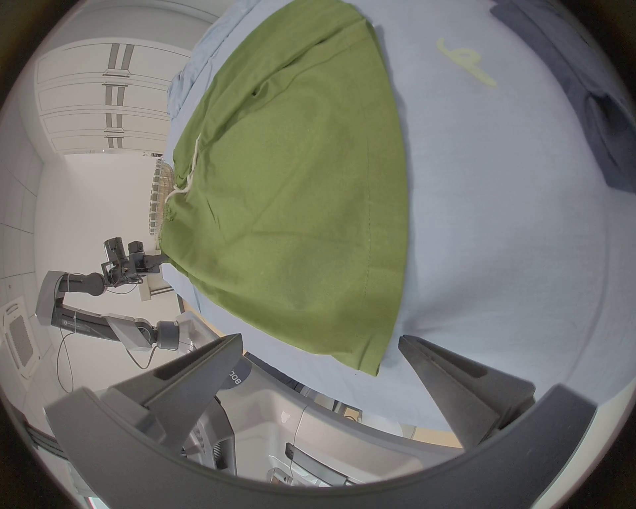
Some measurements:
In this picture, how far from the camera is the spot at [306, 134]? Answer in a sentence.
Looking through the camera, the spot at [306, 134] is about 11.5 cm away.
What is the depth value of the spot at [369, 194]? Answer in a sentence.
The camera sees the spot at [369, 194] at a depth of 9.3 cm.
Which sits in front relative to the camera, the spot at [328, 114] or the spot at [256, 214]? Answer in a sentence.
Between the spot at [328, 114] and the spot at [256, 214], the one more in the foreground is the spot at [328, 114].
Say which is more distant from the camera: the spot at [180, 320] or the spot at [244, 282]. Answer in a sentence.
Measured from the camera, the farther of the spot at [180, 320] and the spot at [244, 282] is the spot at [180, 320].
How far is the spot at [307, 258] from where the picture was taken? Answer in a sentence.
From the lens, the spot at [307, 258] is about 12.2 cm away.
